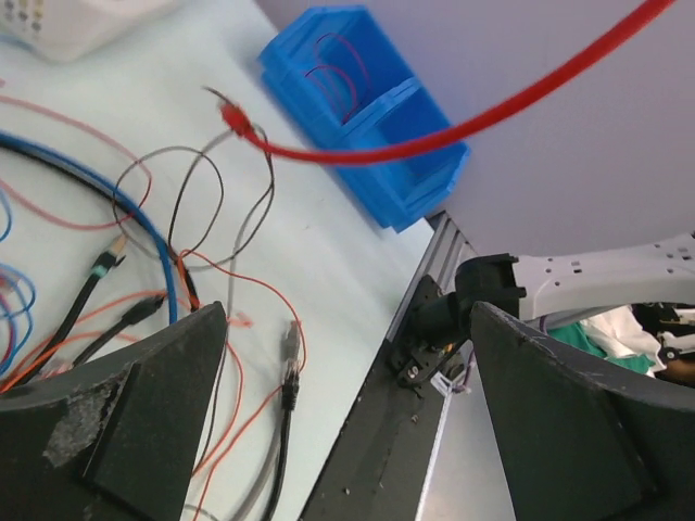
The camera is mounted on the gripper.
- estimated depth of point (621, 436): 6.7 cm.
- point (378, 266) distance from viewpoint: 58.5 cm.
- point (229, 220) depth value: 43.0 cm.
